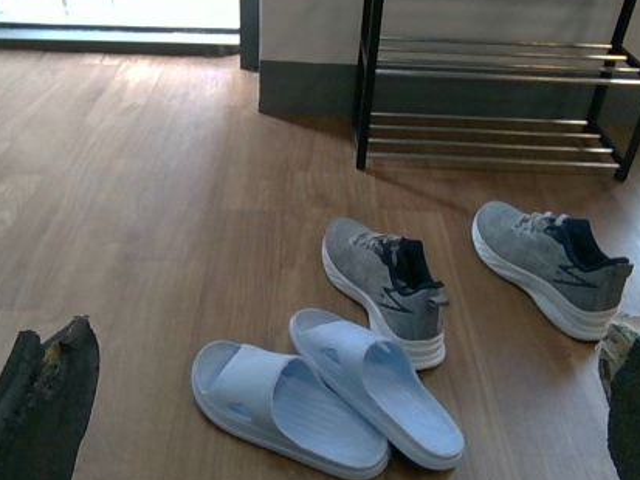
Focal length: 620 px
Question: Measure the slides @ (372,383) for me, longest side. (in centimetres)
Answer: It measures roughly 23.3 cm.

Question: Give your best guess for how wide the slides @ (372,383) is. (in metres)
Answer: It measures about 0.083 m.

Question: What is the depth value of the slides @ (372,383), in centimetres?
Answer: 66.8 cm, roughly.

